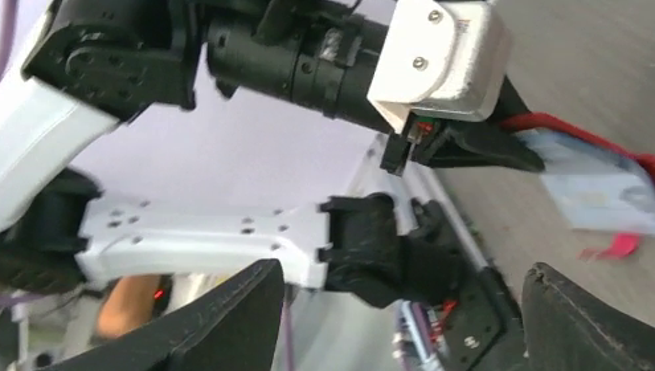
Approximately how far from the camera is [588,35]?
48.3 centimetres

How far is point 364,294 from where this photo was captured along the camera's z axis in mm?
507

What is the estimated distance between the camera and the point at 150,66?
0.297 metres

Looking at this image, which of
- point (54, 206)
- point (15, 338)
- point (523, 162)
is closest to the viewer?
point (523, 162)

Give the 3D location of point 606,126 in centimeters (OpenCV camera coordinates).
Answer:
(22.4, -4.8, 43.4)

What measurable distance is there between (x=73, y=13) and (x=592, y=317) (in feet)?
0.904

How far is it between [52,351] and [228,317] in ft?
2.078

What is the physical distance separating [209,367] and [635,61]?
438 millimetres

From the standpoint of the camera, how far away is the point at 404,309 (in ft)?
2.074

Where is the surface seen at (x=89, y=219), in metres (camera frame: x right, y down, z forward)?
(-0.188, 0.028, 0.487)

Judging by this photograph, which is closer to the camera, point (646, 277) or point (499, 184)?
point (646, 277)

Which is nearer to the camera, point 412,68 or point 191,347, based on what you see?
point 191,347

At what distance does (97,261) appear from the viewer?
478 millimetres

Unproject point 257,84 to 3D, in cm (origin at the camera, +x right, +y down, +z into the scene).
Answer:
(-3.6, -5.3, 31.1)

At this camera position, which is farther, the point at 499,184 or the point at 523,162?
the point at 499,184

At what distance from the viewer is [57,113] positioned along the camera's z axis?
346 millimetres

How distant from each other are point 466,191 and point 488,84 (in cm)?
38.2

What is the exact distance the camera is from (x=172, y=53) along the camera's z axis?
29.3 centimetres

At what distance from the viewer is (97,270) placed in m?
0.485

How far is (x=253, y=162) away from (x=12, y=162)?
452 millimetres

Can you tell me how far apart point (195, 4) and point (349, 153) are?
566mm

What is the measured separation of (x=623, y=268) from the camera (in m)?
0.383

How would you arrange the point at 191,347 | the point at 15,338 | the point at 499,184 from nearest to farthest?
1. the point at 191,347
2. the point at 499,184
3. the point at 15,338
